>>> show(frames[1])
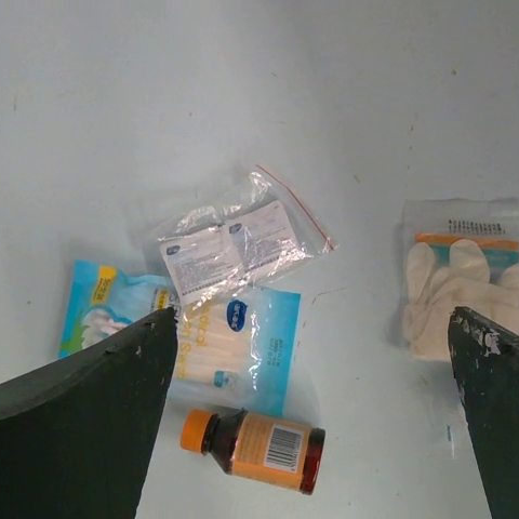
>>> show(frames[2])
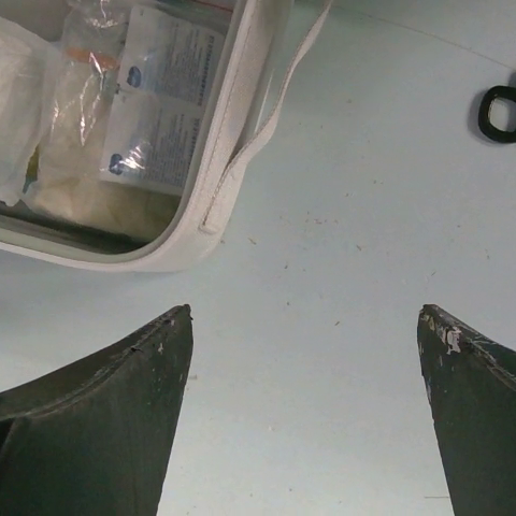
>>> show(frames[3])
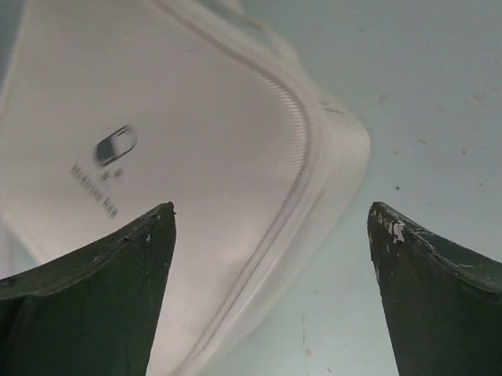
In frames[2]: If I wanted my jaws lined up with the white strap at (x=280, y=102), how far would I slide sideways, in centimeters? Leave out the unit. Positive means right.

-1.2

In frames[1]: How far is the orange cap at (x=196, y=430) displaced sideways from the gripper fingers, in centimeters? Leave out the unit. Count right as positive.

-8.2

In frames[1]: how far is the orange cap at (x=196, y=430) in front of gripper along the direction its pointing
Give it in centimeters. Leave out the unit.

3.7

